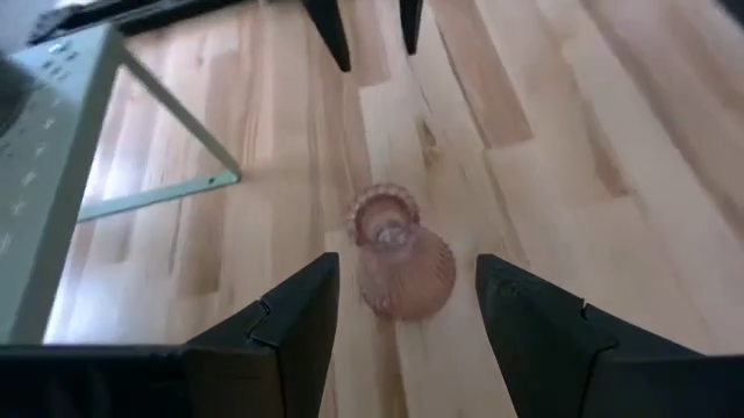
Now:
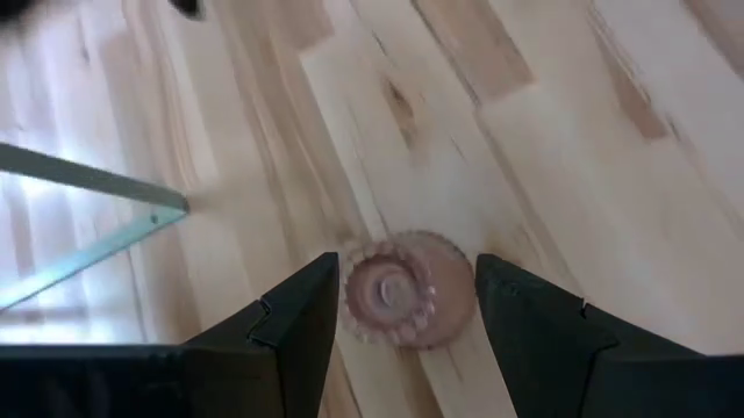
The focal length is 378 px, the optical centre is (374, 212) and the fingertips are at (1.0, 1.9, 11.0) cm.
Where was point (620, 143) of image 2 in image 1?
[590, 194]
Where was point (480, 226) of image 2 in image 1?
[469, 233]
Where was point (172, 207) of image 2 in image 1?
[231, 171]
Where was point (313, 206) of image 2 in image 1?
[340, 199]
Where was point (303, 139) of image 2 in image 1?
[346, 147]
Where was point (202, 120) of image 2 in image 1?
[272, 119]
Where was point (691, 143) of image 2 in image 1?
[646, 205]
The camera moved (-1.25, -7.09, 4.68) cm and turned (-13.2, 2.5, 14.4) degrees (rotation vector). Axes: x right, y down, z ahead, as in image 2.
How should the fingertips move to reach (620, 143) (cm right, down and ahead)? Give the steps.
In image 1: (590, 194)
Lens distortion: small
Corrected for the turn = (590, 194) rotated by (13.2, -2.5, -14.4) degrees = (557, 53)
Disparity in y = 53 - 143 = -90 px
Pixels from centre = 53 - 212 = -159 px
Depth = (focal length * move down - pixels from centre * move ahead) / disparity = (378 * (-7.09) - (-159) * 4.68) / (-90) = (-2680.02 - (-744.12)) / (-90) = -1935.9 / (-90) = 21.5 cm
Right of the camera ~ 14.1 cm
Down from the camera ~ -4.0 cm
From the fingertips = (right, down, depth) - fingertips = (14.1, -4.0, 21.5) - (1.0, 1.9, 11.0) = (13.1, -5.9, 10.5) cm
If I closed now, would that point be between the fingertips? no
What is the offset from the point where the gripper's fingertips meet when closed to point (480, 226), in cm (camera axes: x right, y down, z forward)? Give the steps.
In image 1: (469, 233)
Lens distortion: small
Corrected for the turn = (469, 233) rotated by (13.2, -2.5, -14.4) degrees = (445, 124)
Disparity in y = 124 - 226 = -102 px
Pixels from centre = 124 - 212 = -88 px
Depth = (focal length * move down - pixels from centre * move ahead) / disparity = (378 * (-7.09) - (-88) * 4.68) / (-102) = (-2680.02 - (-411.84)) / (-102) = -2268.18 / (-102) = 22.2 cm
Right of the camera = (x - centre x) * depth / focal length = (480 - 374) * 22.2 / 378 = 6.2 cm
Down from the camera = (y - centre y) * depth / focal length = (226 - 212) * 22.2 / 378 = 0.8 cm
From the fingertips = (right, down, depth) - fingertips = (6.2, 0.8, 22.2) - (1.0, 1.9, 11.0) = (5.2, -1.1, 11.2) cm
If I closed now, would that point be between the fingertips? no
